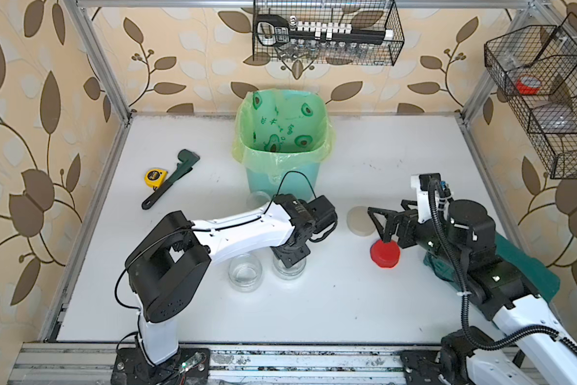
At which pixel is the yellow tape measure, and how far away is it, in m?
(154, 177), 1.037 m
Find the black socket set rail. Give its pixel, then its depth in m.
(277, 29), 0.841 m
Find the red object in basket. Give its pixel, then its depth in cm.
(524, 89), 82.2 cm
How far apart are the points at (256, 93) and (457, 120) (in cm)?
73.1
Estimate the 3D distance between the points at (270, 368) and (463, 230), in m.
0.494
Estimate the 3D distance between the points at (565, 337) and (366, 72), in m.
0.823
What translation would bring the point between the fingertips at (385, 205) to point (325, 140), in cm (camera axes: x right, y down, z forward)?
-12.1, -14.0, 4.7
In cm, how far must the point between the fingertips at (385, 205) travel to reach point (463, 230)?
21.1
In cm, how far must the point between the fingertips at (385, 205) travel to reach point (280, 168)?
23.9
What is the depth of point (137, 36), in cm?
103.5
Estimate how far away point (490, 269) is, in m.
0.560
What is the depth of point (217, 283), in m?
0.865
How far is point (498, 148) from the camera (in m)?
1.128
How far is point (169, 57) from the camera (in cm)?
109.4
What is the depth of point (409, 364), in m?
0.750
